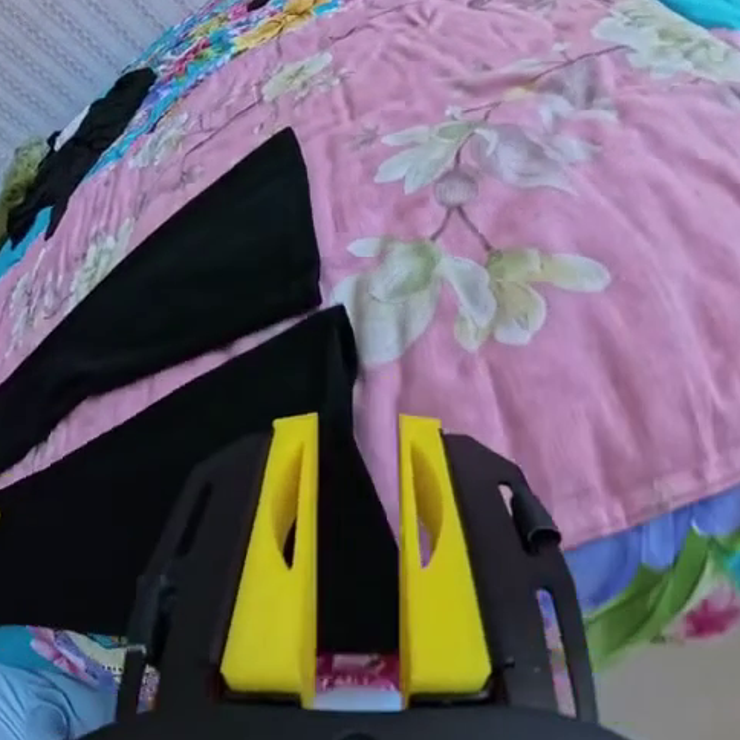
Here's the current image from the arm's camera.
Question: Roughly how far is pixel <728, 309> from pixel <288, 619> in the actual scene?
Answer: 19.6 centimeters

Question: How much is the distance from pixel <711, 551> to pixel <121, 142>?
Answer: 98.9 centimeters

Question: Depth-wise, pixel <217, 401> or pixel <121, 142>: which comes first?
Answer: pixel <217, 401>

Question: Estimate the distance between the camera and pixel <711, 551>.
Answer: 12.7 centimeters

Question: Determine whether pixel <199, 448> is positioned farther from the camera than pixel <288, 619>. Answer yes or no.
Answer: yes

